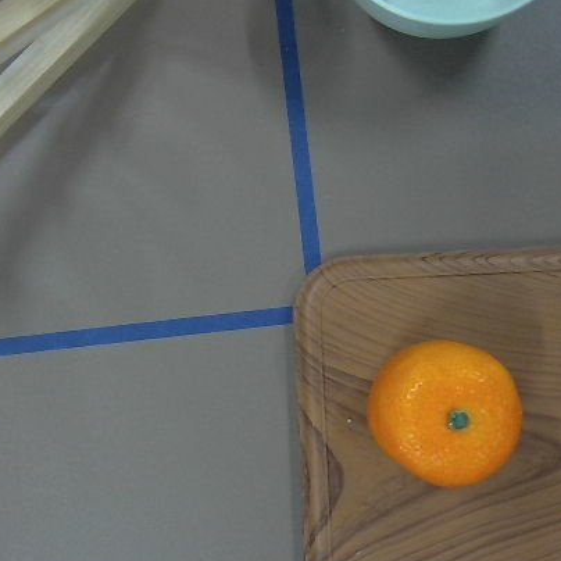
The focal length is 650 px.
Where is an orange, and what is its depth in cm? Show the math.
Pixel: (443, 400)
Edges: (382, 367), (511, 453)
Apparent span = √((511 − 382)² + (453 − 367)²) = 155 px
Physical span ≈ 7.0 cm
Distance = focal length × physical span / apparent span = 650 × 7.0 / 155 = 29.4 cm
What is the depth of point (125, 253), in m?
0.373
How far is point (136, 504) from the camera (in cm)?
36.1
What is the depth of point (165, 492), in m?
0.361
